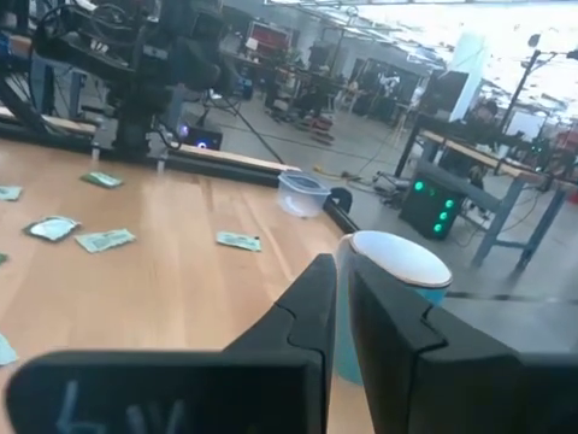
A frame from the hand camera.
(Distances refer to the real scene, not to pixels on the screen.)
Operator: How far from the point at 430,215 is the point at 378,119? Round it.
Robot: ~2.0m
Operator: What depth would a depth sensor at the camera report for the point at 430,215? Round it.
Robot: ~3.4m
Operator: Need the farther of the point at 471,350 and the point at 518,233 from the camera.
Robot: The point at 518,233
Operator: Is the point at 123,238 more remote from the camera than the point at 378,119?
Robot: No
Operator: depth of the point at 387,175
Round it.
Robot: ~4.5m
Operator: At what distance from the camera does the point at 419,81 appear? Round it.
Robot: ~4.9m
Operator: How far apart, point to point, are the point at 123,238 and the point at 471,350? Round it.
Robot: ~0.5m
